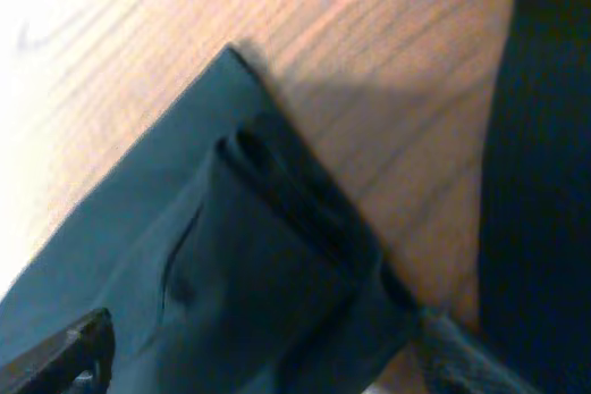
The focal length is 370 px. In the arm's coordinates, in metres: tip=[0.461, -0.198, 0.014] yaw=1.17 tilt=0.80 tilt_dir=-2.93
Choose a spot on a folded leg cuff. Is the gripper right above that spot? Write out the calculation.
Folded leg cuff: pixel (242, 250)
Going straight down, the gripper lands at: (297, 328)
Error right in the picture ≈ -0.020 m
Error up in the picture ≈ 0.025 m
Picture right, in the arm's axes = (cos(yaw), sin(yaw)) = (cos(1.17), sin(1.17)) = (0.390, 0.921)
Picture up, in the arm's axes = (-sin(yaw), cos(yaw)) = (-0.921, 0.390)
Move = error right * picture right + error up * picture up = -0.020 * (0.390, 0.921) + 0.025 * (-0.921, 0.390) = (-0.031, -0.009) m
New position = tip + move = (0.461, -0.198) + (-0.031, -0.009) = (0.430, -0.207) m
Length of the move = sqrt((-0.031)^2 + (-0.009)^2) = 0.032 m
Lined up (within 0.02 m)? 0.032 >= 0.02, so no
